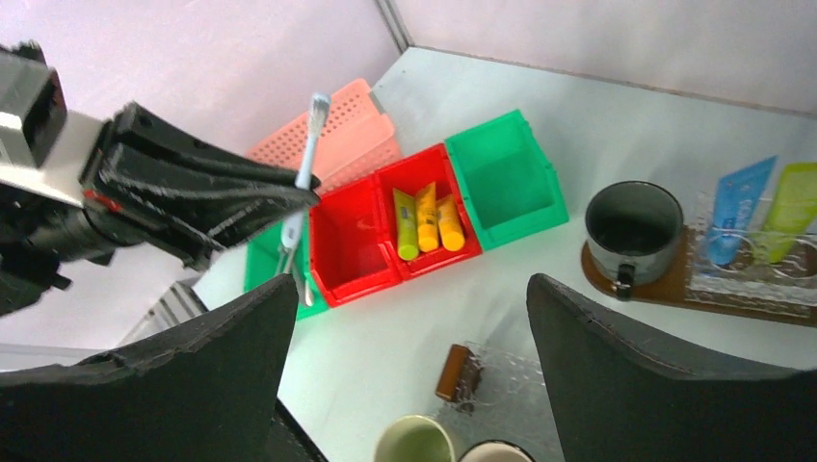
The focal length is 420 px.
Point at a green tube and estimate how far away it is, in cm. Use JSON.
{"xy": [785, 207], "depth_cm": 35.4}
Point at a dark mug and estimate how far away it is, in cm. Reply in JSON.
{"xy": [633, 223], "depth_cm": 47.5}
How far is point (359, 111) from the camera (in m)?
0.846
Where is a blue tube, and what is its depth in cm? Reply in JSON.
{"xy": [737, 207], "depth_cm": 36.2}
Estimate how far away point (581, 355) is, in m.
0.101
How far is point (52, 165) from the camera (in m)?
0.227
